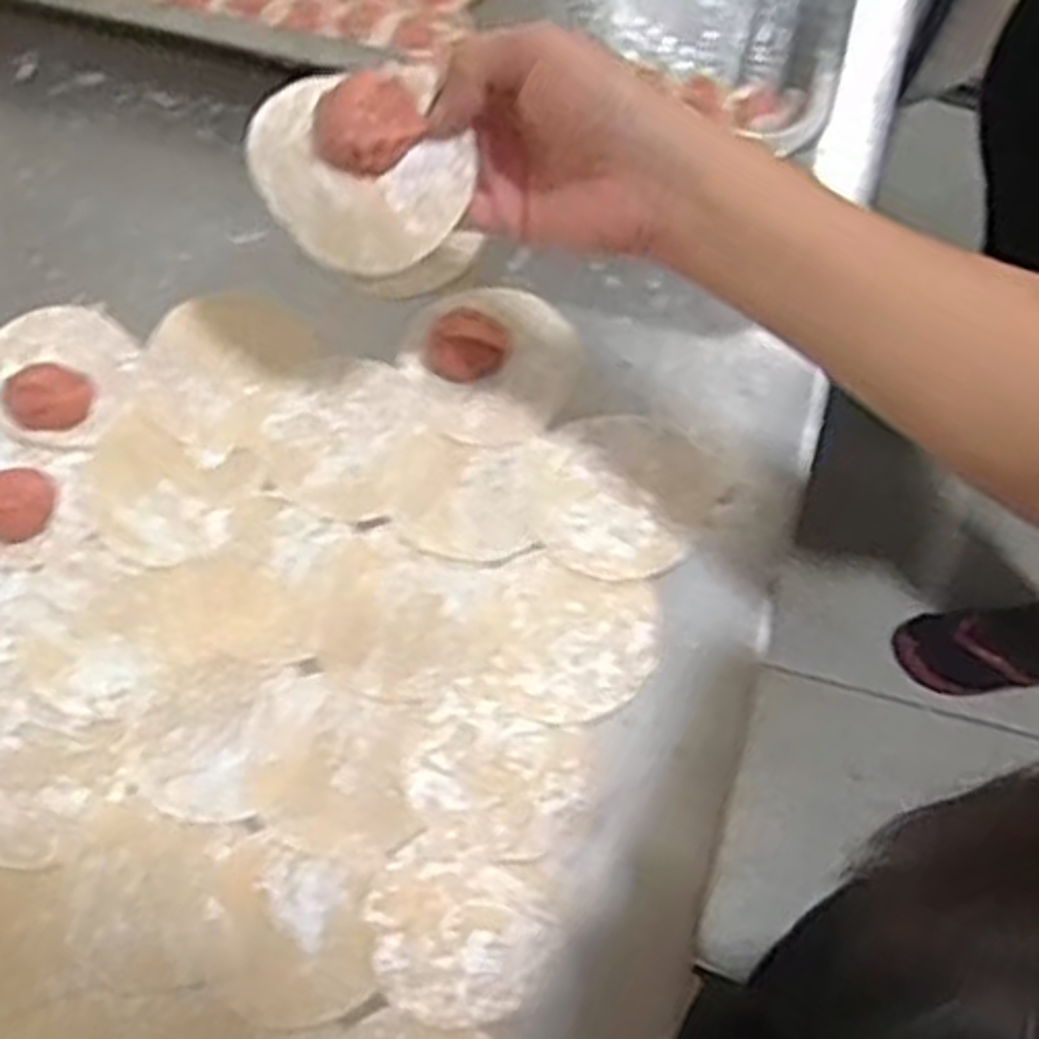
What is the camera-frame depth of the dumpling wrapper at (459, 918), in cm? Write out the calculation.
Edge pixels: (453, 839), (453, 1028)
Actual size across the view ≈ 8.0 cm
Size in pixels = 1028 - 839 = 189 px
Focal length ≈ 1240 px
Distance from the camera = focal length × actual size / size in pixels = 1240 × 8.0 / 189 = 52.5 cm
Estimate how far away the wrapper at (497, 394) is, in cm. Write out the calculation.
Edge pixels: (395, 359), (579, 359)
Actual size across the view ≈ 8.8 cm
Size in pixels = 579 - 395 = 184 px
Distance from the camera = focal length × actual size / size in pixels = 1240 × 8.8 / 184 = 59.3 cm
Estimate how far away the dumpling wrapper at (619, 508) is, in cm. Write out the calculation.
Edge pixels: (536, 493), (729, 493)
Actual size across the view ≈ 9.1 cm
Size in pixels = 729 - 536 = 193 px
Distance from the camera = focal length × actual size / size in pixels = 1240 × 9.1 / 193 = 58.5 cm
